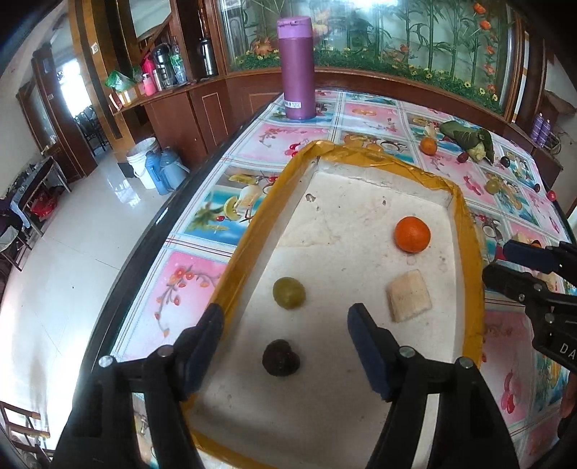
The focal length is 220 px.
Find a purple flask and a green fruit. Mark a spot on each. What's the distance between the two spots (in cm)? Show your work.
Purple flask: pixel (293, 74), depth ≈ 31.1 cm
Green fruit: pixel (289, 295), depth ≈ 16.1 cm
Difference across the image ≈ 35.1 cm
Depth difference = 31.1 - 16.1 = 15.0 cm
Distance = √(difference across the image² + depth difference²) = √(35.1² + 15.0²) = 38.2 cm
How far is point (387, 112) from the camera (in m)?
0.39
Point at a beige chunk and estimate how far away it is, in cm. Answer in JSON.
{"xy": [407, 292], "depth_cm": 14.2}
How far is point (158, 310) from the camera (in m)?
0.18
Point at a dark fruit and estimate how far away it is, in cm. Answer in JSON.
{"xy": [279, 359], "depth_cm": 13.1}
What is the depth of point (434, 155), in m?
0.29
